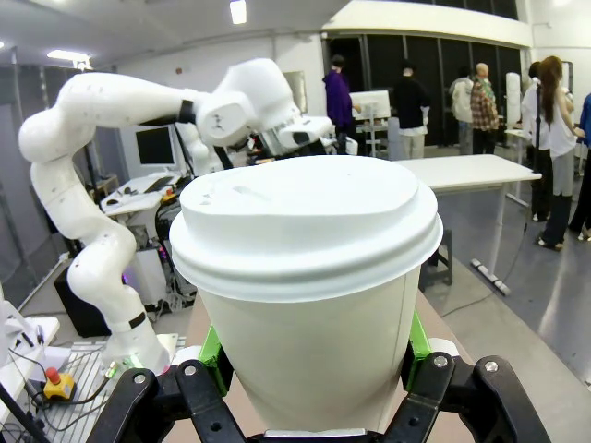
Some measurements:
the depth at the surface at (260, 124)? (Unit: meters) Digits only. -> 0.55
What's the camera depth reading for the surface at (408, 77)? (Unit: meters) Digits only. -> 3.88
Is the surface at (519, 46) further away from the camera than the surface at (162, 315)? Write 1 for yes and 0 for no. -> 1
4m: is the surface at (570, 156) farther than that from the camera? Write 1 for yes and 0 for no. -> 0
